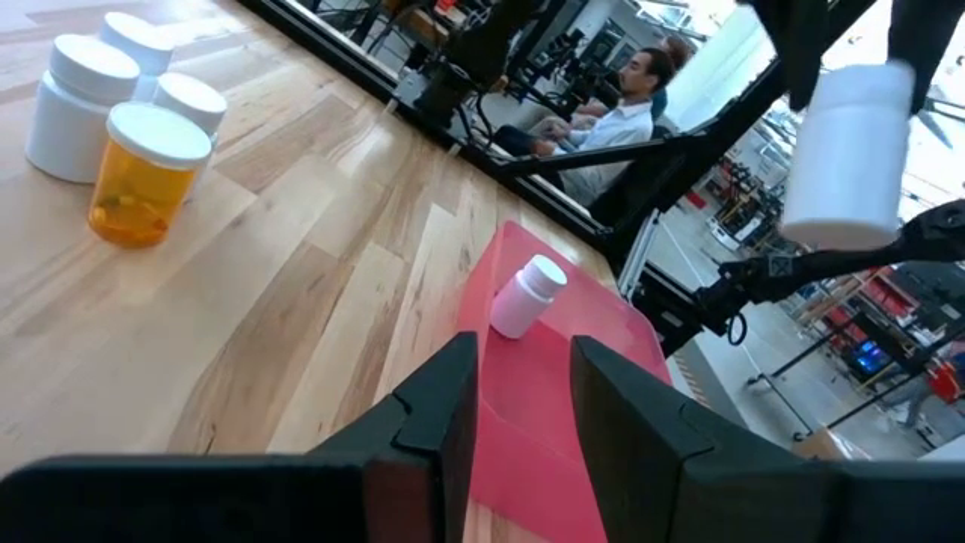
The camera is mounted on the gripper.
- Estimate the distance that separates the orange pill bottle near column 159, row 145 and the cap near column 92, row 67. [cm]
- Best guess: 5.5 cm.
